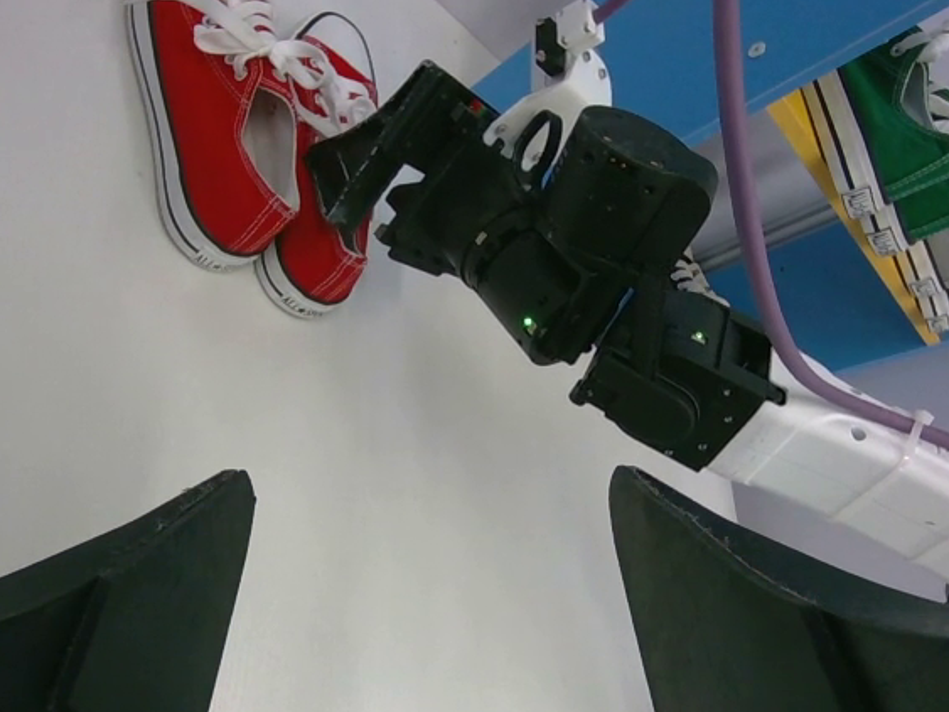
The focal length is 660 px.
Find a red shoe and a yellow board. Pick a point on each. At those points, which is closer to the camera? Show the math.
Red shoe: at (216, 88), depth ≈ 38.8 cm
Yellow board: at (789, 112), depth ≈ 44.0 cm
Compare the depths: 38.8 < 44.0
Closer: red shoe
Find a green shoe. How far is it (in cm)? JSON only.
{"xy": [882, 120], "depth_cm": 45.0}
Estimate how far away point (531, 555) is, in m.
0.549
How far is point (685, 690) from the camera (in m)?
0.105
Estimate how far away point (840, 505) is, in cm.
31.9
